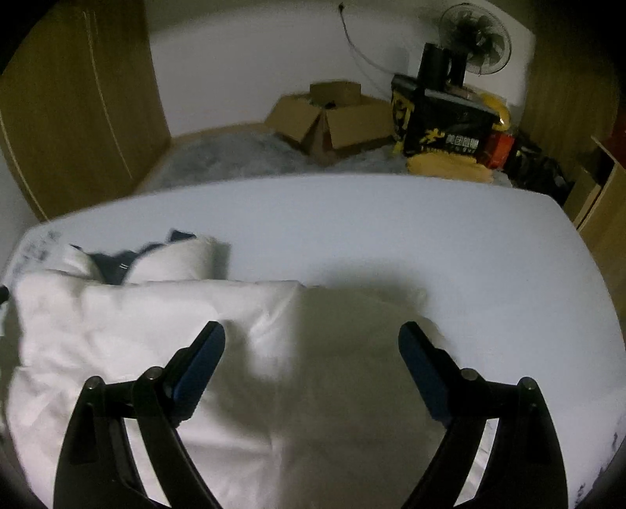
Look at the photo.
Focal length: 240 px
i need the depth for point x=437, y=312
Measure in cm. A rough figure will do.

20

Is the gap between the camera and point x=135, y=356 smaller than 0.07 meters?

No.

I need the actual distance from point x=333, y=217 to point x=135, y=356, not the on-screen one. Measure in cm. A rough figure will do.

24

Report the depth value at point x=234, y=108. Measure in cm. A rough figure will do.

126

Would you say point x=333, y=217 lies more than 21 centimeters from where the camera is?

Yes.

